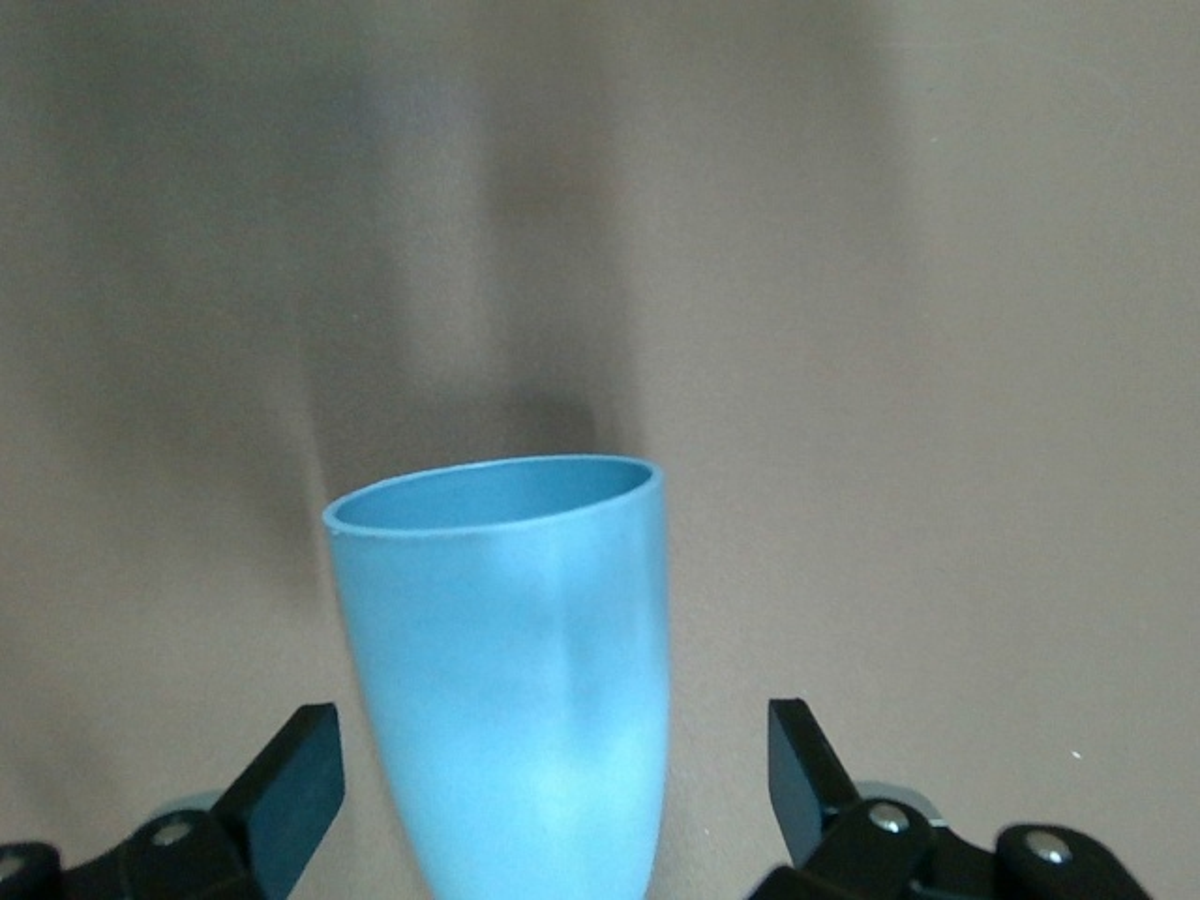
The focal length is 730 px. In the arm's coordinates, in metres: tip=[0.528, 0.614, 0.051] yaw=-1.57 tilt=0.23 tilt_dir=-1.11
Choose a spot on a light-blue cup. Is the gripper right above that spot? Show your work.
Light-blue cup: pixel (501, 585)
Going straight down, the gripper lands at: (556, 717)
Gap right in the picture ≈ -0.013 m
Gap up in the picture ≈ 0.034 m
Picture right, in the arm's axes = (cos(yaw), sin(yaw)) = (cos(-1.57), sin(-1.57)) = (0.001, -1.000)
Picture up, in the arm's axes = (-sin(yaw), cos(yaw)) = (1.000, 0.001)
Move = gap right × picture right + gap up × picture up = -0.013 × (0.001, -1.000) + 0.034 × (1.000, 0.001) = (0.034, 0.013) m
Target = tip + move = (0.528, 0.614) + (0.034, 0.013) = (0.562, 0.627) m
Length of the move = √(0.034² + 0.013²) = 0.036 m
Lined up (within 0.02 m)? 0.036 ≥ 0.02, so no
